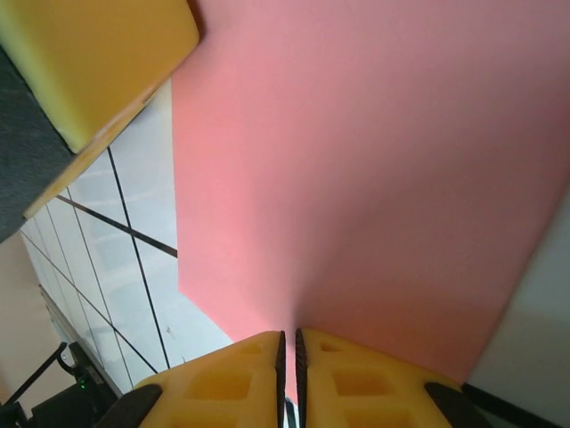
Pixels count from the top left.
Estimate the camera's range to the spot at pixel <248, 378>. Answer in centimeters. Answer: 6.8 cm
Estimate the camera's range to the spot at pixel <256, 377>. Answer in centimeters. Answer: 6.6 cm
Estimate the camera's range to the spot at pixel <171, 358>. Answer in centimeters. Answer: 18.4 cm
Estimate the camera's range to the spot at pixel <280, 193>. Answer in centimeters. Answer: 8.2 cm
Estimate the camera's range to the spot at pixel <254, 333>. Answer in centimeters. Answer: 11.2 cm
